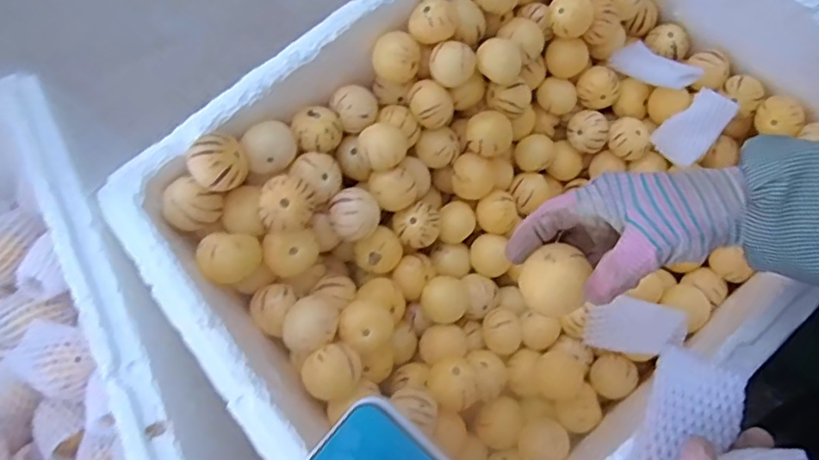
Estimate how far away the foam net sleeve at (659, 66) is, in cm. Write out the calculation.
Edge pixels: (617, 51), (690, 85)
Physical span ≈ 8.5 cm
Apparent span = sqrt((690 - 617)^2 + (85 - 51)^2) = 81 px
Focal length ≈ 620 px
Depth = focal length * physical span / apparent span = 620 * 8.5 / 81 = 65.1 cm
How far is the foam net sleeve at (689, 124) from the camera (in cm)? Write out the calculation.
Edge pixels: (723, 95), (666, 159)
Physical span ≈ 8.6 cm
Apparent span = sqrt((723 - 666)^2 + (159 - 95)^2) = 86 px
Depth = focal length * physical span / apparent span = 620 * 8.6 / 86 = 62.0 cm
